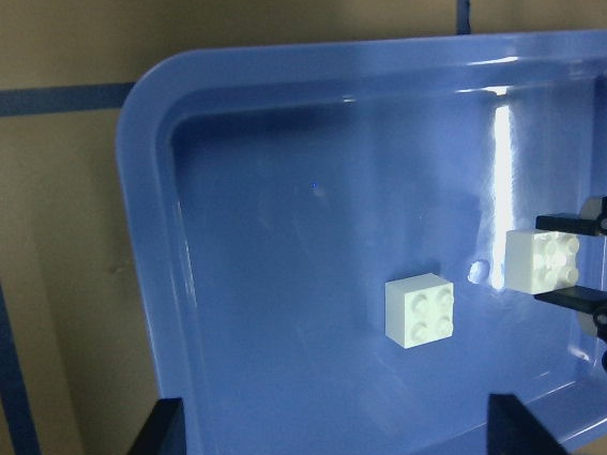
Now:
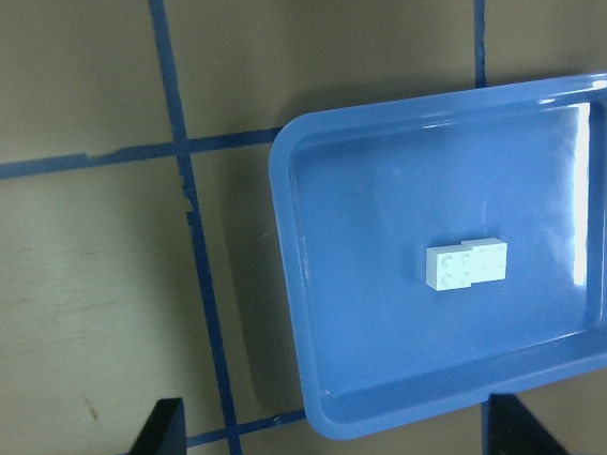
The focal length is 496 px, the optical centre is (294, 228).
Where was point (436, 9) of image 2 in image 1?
out of view
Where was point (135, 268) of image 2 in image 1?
out of view
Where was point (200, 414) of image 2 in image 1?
out of view
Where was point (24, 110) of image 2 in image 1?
out of view
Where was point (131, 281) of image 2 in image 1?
out of view
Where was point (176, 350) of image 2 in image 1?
out of view
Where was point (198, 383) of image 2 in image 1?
out of view
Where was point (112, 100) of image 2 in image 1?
out of view
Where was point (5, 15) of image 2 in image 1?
out of view
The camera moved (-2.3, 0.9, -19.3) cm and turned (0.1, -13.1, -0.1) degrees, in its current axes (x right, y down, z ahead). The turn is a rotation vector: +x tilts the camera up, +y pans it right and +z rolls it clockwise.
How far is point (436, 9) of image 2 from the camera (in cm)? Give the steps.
In image 1: out of view, so can't triangulate
Depth: about 40.7 cm
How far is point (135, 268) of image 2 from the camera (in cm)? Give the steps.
In image 1: out of view, so can't triangulate
Depth: about 40.4 cm
